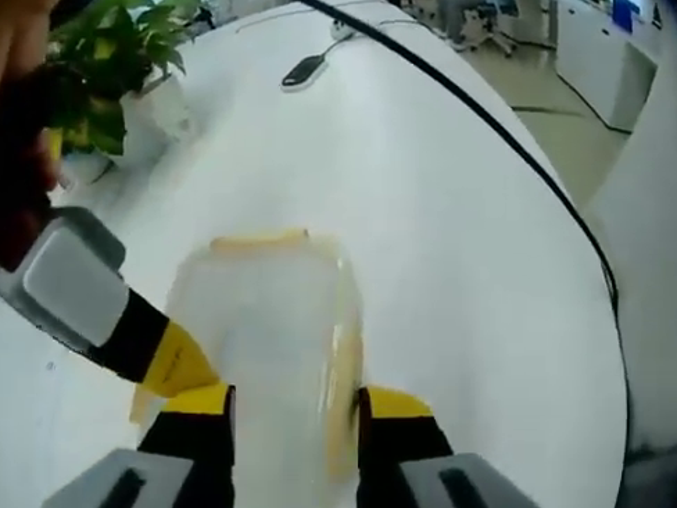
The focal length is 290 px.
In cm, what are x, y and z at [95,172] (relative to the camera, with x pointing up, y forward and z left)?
(16.8, 42.5, 48.8)

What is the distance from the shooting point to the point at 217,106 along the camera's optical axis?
0.448 metres

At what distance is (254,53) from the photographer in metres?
0.591

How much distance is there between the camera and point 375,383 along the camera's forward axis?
7.02 inches

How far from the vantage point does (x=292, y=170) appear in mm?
302

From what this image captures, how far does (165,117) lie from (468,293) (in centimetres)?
43.1

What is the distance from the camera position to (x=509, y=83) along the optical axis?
5.615 feet

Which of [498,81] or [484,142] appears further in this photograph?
[498,81]

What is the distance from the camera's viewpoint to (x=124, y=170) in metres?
0.413

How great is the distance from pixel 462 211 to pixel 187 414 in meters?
0.239

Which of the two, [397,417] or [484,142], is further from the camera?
[484,142]

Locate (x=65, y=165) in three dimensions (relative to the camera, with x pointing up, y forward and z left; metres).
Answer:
(0.185, 0.382, 0.549)

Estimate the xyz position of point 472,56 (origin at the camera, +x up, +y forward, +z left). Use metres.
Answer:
(1.771, 2.022, -1.299)

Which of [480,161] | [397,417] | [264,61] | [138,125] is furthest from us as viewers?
[264,61]

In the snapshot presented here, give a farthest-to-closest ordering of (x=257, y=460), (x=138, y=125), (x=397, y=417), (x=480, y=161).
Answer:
(x=138, y=125), (x=480, y=161), (x=257, y=460), (x=397, y=417)

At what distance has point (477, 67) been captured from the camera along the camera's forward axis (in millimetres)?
1894

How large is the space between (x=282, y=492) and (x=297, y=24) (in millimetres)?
1036

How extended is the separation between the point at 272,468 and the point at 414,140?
32.3cm

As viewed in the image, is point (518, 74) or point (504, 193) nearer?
point (504, 193)

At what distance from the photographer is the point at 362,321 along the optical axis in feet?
0.666

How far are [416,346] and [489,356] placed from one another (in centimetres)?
5.3

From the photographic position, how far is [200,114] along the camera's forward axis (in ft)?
1.472

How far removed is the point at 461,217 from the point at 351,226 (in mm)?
95
